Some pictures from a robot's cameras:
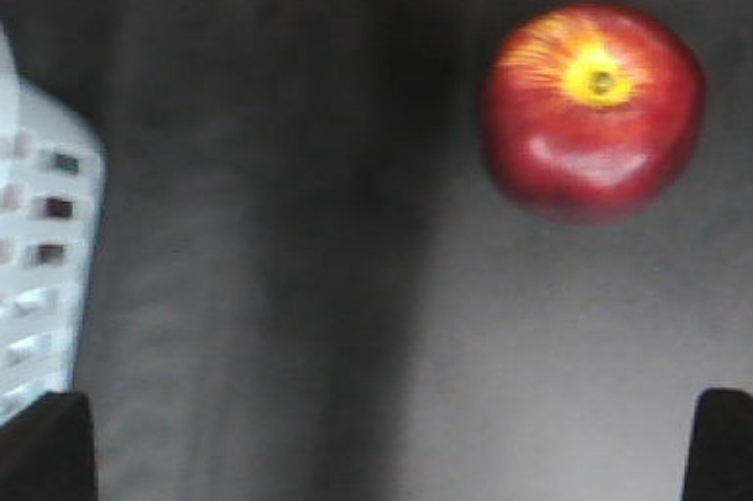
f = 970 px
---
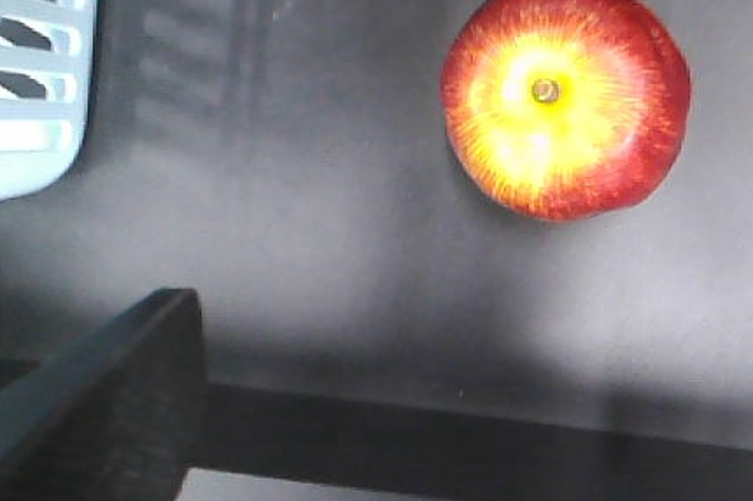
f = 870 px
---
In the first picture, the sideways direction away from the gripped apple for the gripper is left.
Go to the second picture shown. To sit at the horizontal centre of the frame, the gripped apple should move left.
